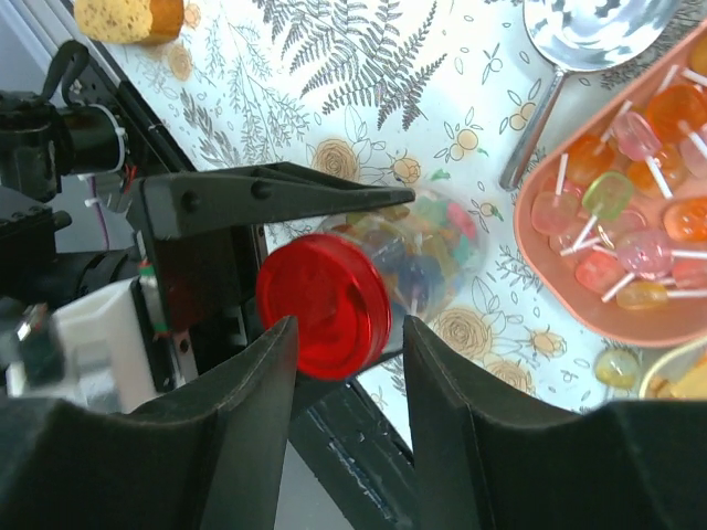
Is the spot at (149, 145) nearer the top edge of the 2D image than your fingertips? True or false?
true
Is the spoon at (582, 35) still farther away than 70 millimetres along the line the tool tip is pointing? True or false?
true
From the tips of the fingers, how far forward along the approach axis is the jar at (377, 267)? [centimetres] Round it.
4 centimetres
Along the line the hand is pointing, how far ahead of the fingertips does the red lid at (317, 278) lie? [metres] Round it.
0.03 metres
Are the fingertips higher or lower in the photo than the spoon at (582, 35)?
lower
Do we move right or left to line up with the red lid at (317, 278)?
left
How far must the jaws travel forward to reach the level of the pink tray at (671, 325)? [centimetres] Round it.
3 centimetres
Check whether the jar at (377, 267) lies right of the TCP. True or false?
true
